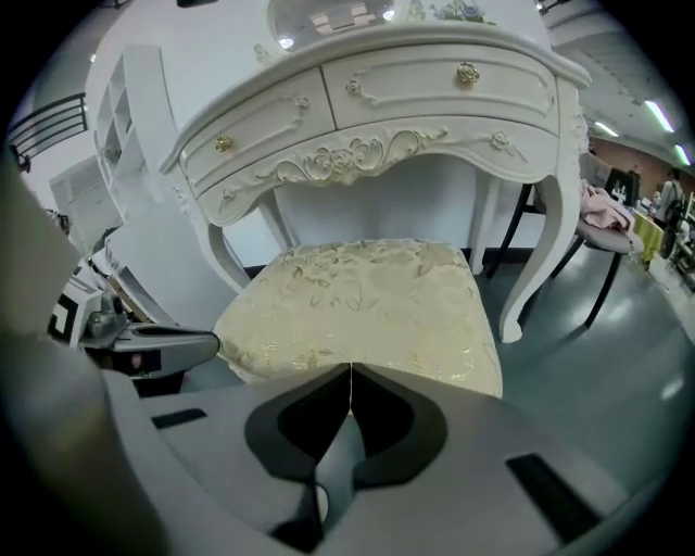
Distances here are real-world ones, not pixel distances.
* **pixel 242,164 → pixel 434,206 length:** 0.692 m
* **shallower of pixel 434,206 and pixel 295,175:** Pixel 295,175
* **estimated 3D distance, pixel 458,218 to pixel 454,242:** 0.127 m
* **farther target (pixel 454,242, pixel 407,182):** Pixel 454,242
